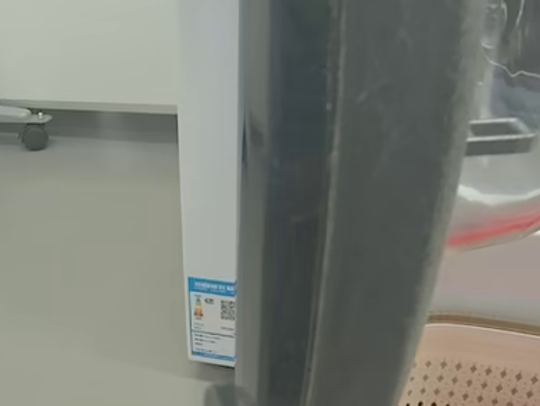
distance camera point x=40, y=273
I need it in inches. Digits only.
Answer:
36.0
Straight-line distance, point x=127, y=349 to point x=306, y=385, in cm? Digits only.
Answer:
67.4
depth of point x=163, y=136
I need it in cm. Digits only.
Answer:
133.0
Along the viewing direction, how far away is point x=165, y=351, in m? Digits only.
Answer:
0.801
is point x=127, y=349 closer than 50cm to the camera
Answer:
No.
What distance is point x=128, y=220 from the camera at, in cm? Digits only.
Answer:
107.2
